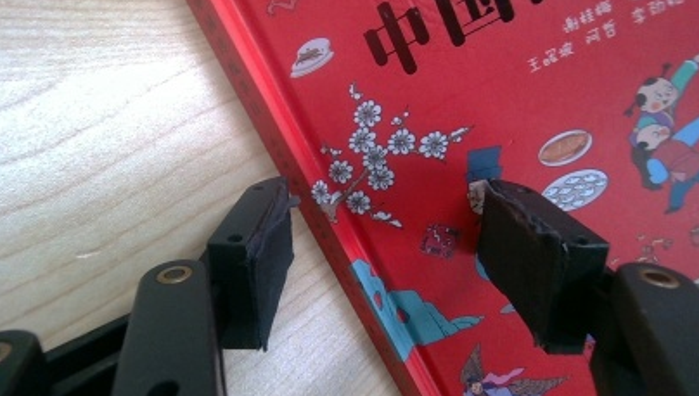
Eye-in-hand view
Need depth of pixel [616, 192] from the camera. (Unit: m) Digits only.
0.092
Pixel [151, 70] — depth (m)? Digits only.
0.092
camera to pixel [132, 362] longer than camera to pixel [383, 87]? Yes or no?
No
